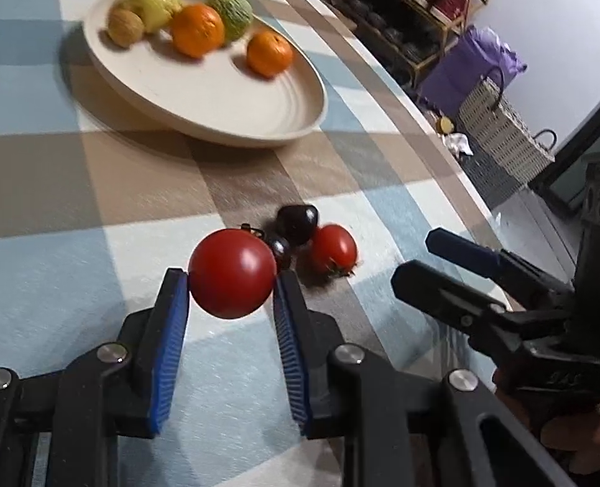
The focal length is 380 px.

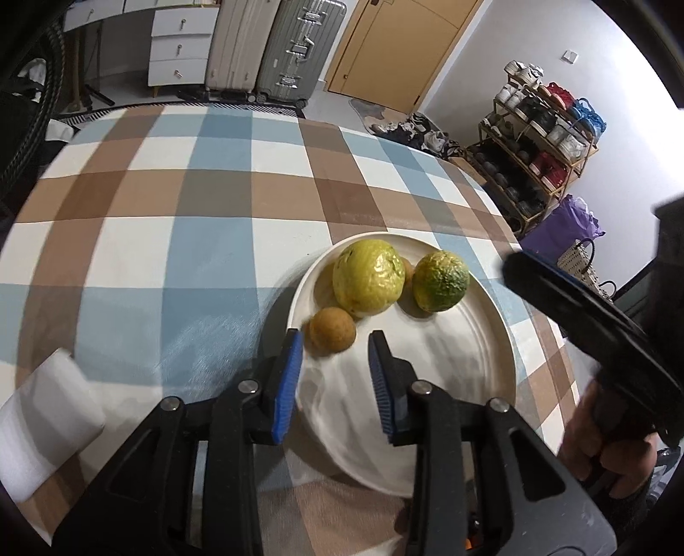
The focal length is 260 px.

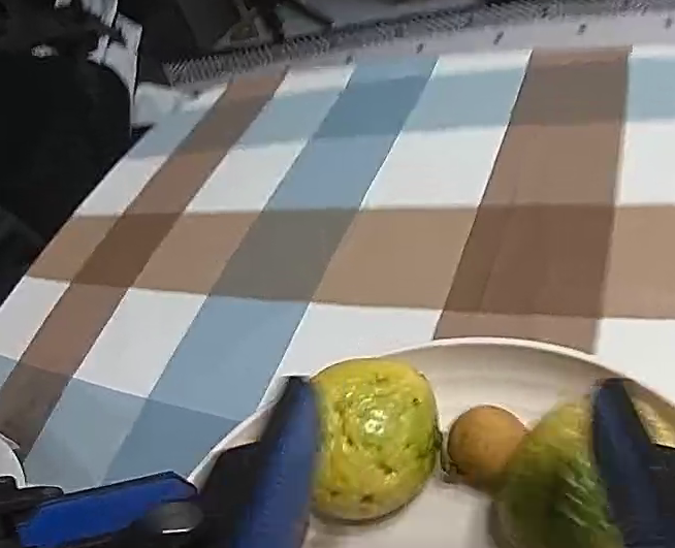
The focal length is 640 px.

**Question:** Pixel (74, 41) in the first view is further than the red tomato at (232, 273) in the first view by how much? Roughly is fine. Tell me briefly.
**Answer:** Around 95 mm, I think.

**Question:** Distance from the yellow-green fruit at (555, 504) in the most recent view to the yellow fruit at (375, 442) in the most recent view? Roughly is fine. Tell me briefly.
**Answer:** Best guess: 54 mm.

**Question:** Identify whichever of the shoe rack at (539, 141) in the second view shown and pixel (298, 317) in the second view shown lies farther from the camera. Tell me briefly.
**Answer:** That would be the shoe rack at (539, 141) in the second view shown.

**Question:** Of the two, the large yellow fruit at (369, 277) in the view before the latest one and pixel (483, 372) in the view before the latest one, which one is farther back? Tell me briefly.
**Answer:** Probably pixel (483, 372) in the view before the latest one.

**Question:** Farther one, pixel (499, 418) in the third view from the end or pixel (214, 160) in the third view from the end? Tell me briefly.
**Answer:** It would be pixel (214, 160) in the third view from the end.

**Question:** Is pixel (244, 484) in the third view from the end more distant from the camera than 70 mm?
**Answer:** Yes

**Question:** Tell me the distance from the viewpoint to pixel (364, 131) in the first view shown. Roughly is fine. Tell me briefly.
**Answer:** Its depth is about 353 mm.

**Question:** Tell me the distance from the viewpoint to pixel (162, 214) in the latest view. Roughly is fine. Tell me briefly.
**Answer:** Close to 408 mm.

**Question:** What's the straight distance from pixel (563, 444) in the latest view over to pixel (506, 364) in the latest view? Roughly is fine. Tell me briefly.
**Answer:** roughly 52 mm

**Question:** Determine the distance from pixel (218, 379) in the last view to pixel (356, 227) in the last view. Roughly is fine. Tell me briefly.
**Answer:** Around 102 mm, point to point.

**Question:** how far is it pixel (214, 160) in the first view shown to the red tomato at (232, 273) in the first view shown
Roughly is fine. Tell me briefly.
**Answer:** I'd say 131 mm.

